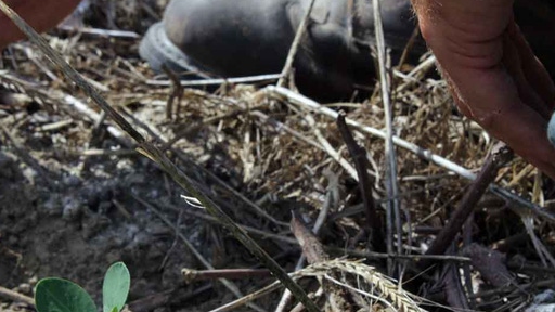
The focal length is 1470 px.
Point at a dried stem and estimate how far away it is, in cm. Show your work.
Position in the image: (362, 182)
Opposite edges: (341, 112), (383, 250)
Size in pixels = √((383 − 341)² + (250 − 112)²) = 144 px
Physical size ≈ 7.9 cm
Distance = focal length × physical size ÷ size in pixels = 1470 × 7.9 ÷ 144 = 80.6 cm
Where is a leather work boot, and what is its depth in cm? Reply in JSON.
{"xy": [348, 31], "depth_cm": 100.4}
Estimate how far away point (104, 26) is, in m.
1.091
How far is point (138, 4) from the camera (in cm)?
110.7
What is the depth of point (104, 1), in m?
1.101
